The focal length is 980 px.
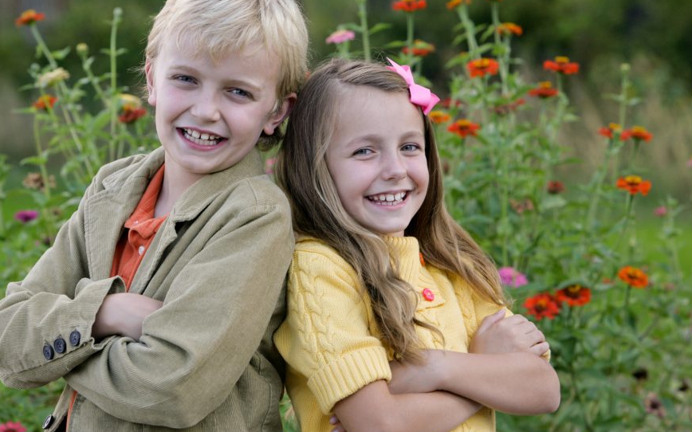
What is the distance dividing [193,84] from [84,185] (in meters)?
1.26

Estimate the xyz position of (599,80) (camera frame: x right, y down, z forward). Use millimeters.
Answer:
(2619, -1398, 10133)

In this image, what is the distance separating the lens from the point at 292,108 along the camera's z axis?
225 centimetres

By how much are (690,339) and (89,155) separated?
2180 mm

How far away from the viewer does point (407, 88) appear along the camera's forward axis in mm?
2235

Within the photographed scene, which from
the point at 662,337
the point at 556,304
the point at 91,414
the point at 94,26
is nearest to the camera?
the point at 91,414

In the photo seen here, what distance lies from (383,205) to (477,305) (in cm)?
36

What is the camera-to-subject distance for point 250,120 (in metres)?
2.07

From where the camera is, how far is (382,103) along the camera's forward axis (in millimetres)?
2185

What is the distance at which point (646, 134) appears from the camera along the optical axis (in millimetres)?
3100

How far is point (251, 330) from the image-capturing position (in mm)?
1904

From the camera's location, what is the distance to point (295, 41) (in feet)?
6.97

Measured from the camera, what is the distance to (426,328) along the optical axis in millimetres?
2133

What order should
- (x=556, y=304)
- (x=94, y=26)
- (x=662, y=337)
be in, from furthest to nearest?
1. (x=94, y=26)
2. (x=662, y=337)
3. (x=556, y=304)

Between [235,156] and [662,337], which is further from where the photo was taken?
[662,337]

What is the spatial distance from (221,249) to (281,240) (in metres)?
0.13

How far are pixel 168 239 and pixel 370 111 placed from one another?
1.74 ft

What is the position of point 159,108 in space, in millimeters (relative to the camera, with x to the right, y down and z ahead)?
(-399, -229, 2082)

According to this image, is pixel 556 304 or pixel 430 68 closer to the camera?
pixel 556 304

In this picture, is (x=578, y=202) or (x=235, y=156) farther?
(x=578, y=202)

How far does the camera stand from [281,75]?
2121mm

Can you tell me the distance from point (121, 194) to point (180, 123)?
0.24 metres

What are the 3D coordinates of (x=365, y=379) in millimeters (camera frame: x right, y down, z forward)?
(39, 327, 1950)
